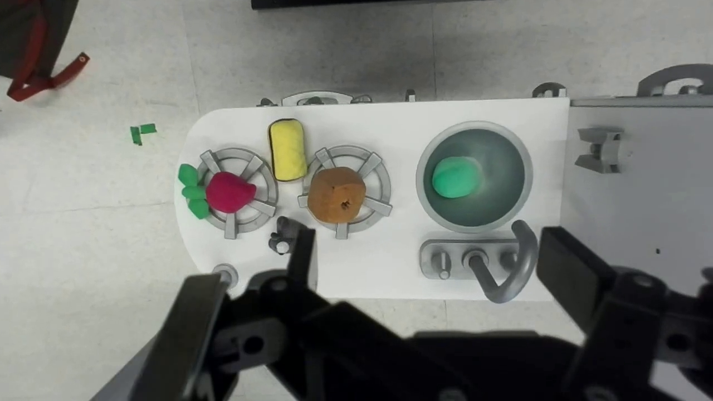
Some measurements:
**Not the length, the width: how wide is the rounded green plush toy?**
71mm.

**Can you tell me whether the hooked grey tap or the round grey sink is closer to the camera?**
The hooked grey tap.

